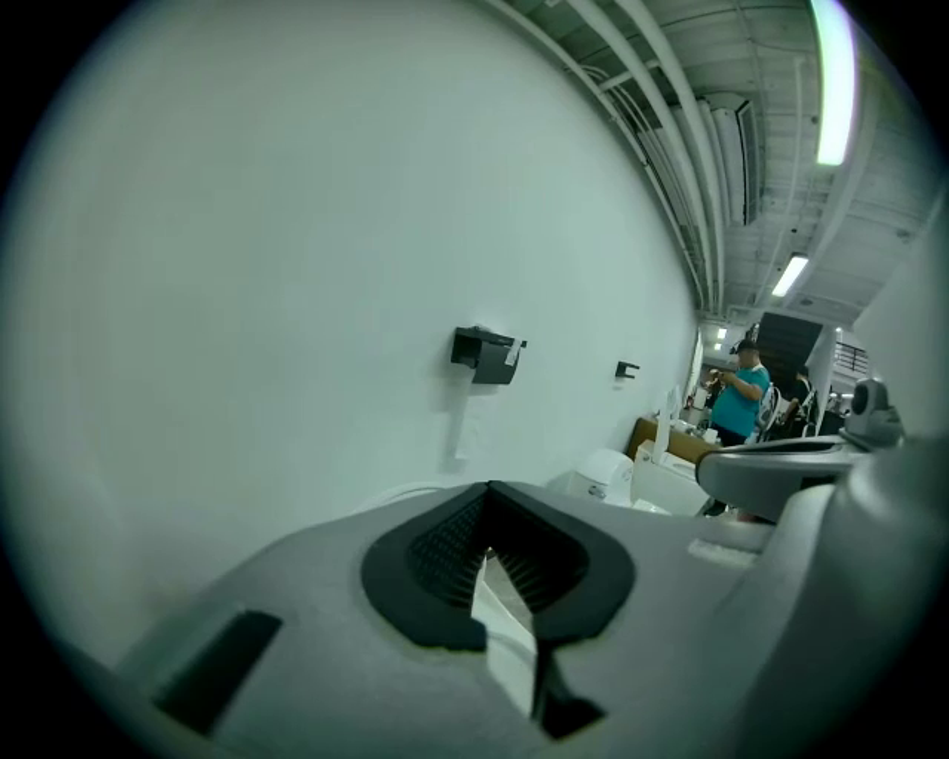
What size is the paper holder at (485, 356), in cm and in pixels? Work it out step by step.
Physical size ~ 18.3 cm
Edges: (452, 348), (516, 367)
Apparent size = sqrt((516 - 452)**2 + (367 - 348)**2) = 67 px
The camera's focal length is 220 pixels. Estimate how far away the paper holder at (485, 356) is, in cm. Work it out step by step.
Depth = focal length * physical size / apparent size = 220 * 18.3 / 67 = 60.1 cm
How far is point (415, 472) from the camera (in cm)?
63.6
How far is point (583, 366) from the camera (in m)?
1.011
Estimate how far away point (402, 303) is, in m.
0.513
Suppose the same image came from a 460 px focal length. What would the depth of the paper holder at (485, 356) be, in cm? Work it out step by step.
Depth = focal length * physical size / apparent size = 460 * 18.3 / 67 = 125.6 cm
